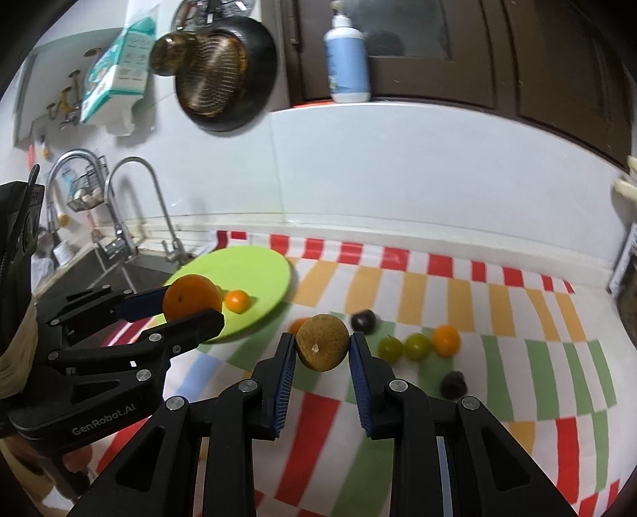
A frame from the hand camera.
Suppose the fingers open to 1.3 cm. Is the brownish-yellow fruit at (323, 336) too wide to slip between them? Yes or no?
Answer:
Yes
left or right: which way does the brownish-yellow fruit at (323, 336) go to reach the faucet at (178, 255)?
Answer:
Left
Which way, closer to the camera or farther from it, must the faucet at (178, 255) be carried to arrive at the brownish-yellow fruit at (323, 336)?
Answer:
Closer
Which vertical direction in the frame gets the faucet at (178, 255) over to the brownish-yellow fruit at (323, 336)?
Answer:
Down
Depth from the camera, the green plate at (255, 270) as reference: is the brownish-yellow fruit at (323, 336) farther or closer?
Answer:
Closer
